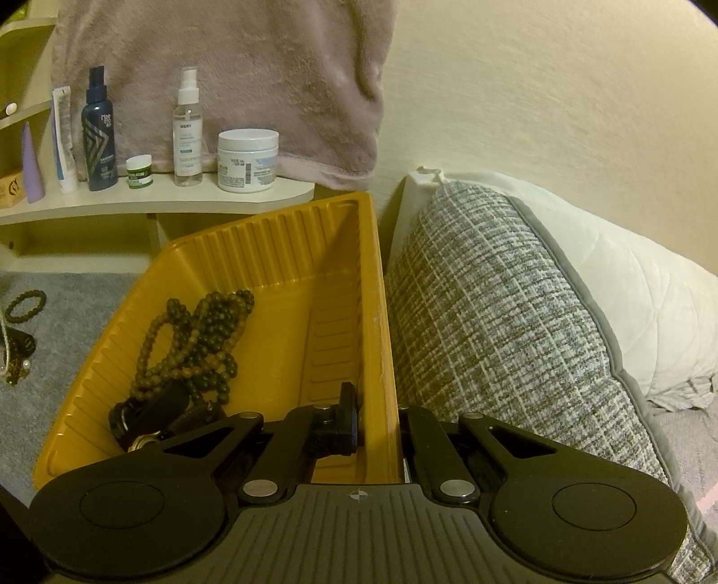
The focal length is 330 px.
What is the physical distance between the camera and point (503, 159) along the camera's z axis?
0.41 meters

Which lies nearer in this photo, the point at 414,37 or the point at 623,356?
the point at 414,37

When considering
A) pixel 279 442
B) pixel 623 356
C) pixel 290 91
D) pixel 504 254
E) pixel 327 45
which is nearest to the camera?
pixel 279 442

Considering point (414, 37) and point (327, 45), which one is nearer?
point (327, 45)

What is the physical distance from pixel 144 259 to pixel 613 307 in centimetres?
58.3

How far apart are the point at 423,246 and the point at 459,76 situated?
25.5 centimetres

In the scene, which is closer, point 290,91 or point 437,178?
point 290,91

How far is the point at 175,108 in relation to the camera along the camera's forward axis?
28.2cm

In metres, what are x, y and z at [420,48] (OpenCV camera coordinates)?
(0.075, -0.308, 0.305)

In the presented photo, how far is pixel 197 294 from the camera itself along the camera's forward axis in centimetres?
30.2

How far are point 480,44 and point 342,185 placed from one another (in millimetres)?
262

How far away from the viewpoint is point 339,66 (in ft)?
0.91

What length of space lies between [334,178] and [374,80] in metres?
0.12

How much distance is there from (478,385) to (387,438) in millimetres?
126

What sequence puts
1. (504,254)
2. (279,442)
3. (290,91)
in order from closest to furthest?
(279,442) → (504,254) → (290,91)

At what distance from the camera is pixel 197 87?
253 millimetres

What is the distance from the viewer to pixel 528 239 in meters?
0.22

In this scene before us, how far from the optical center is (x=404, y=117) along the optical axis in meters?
0.36

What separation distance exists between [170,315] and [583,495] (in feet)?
0.95

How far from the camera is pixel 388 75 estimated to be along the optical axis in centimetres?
32.6

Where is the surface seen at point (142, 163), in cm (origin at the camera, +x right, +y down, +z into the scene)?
(-23.5, -15.7, 28.5)

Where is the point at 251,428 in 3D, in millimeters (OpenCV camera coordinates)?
(-27, 30, 77)

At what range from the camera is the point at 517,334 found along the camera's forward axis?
0.19 meters
